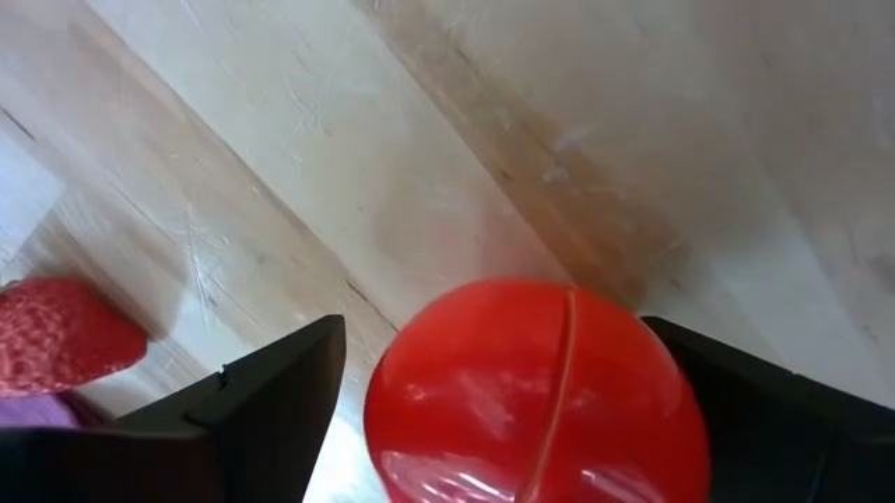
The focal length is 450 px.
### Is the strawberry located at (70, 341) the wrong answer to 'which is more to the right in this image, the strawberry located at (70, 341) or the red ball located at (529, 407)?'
yes

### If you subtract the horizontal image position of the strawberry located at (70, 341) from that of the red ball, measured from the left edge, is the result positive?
yes

